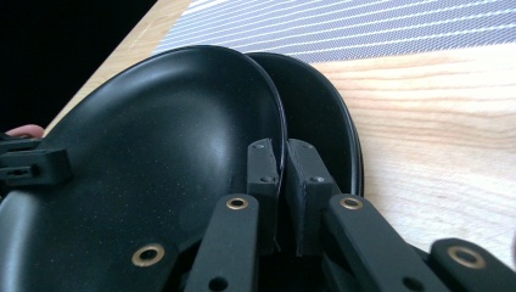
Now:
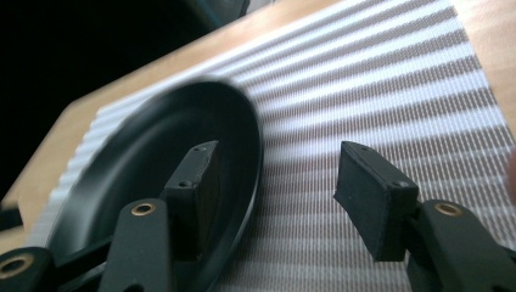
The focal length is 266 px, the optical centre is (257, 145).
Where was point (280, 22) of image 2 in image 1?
out of view
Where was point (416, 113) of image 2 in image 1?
out of view
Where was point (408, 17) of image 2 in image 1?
out of view
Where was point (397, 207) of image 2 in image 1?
on the gripper
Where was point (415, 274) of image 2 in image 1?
on the gripper
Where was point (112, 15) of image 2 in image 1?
out of view
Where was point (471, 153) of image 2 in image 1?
out of view
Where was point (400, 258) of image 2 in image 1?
on the gripper
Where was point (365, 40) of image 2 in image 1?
out of view
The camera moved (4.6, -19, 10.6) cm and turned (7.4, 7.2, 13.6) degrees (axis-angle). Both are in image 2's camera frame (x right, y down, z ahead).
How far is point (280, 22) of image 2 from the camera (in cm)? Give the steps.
Same point in image 1: out of view, so can't triangulate
Depth by eye: about 26.8 cm
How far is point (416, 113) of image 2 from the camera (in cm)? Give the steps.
Same point in image 1: out of view, so can't triangulate
Depth by eye: about 14.0 cm
